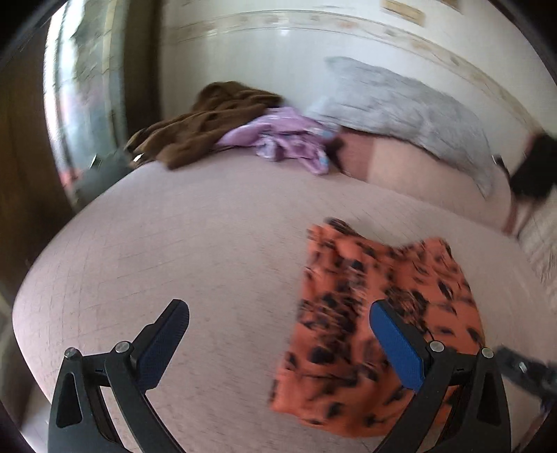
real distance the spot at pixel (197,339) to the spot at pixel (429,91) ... 0.790 m
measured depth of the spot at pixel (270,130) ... 0.454 m
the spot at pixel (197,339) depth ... 0.172 m
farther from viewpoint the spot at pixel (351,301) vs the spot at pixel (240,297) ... the spot at pixel (240,297)
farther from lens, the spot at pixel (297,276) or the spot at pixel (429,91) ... the spot at pixel (429,91)
